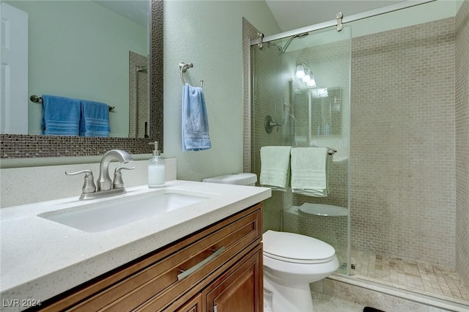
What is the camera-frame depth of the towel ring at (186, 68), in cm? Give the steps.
Opposite edges: (184, 62), (184, 84)
Actual size across the view ≈ 12.6 cm
Apparent size = 84 − 62 = 22 px
Focal length ≈ 250 px
Depth = focal length × actual size / apparent size = 250 × 12.6 / 22 = 143.2 cm
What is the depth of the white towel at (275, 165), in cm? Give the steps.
Opposite edges: (275, 145), (275, 188)
Actual size across the view ≈ 34.0 cm
Apparent size = 188 − 145 = 43 px
Depth = focal length × actual size / apparent size = 250 × 34.0 / 43 = 197.7 cm
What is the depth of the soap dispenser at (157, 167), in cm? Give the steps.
Opposite edges: (156, 140), (156, 187)
Actual size across the view ≈ 20.3 cm
Apparent size = 187 − 140 = 47 px
Depth = focal length × actual size / apparent size = 250 × 20.3 / 47 = 108.0 cm
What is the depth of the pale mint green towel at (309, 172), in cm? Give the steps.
Opposite edges: (309, 147), (309, 195)
Actual size across the view ≈ 36.2 cm
Apparent size = 195 − 147 = 48 px
Depth = focal length × actual size / apparent size = 250 × 36.2 / 48 = 188.5 cm
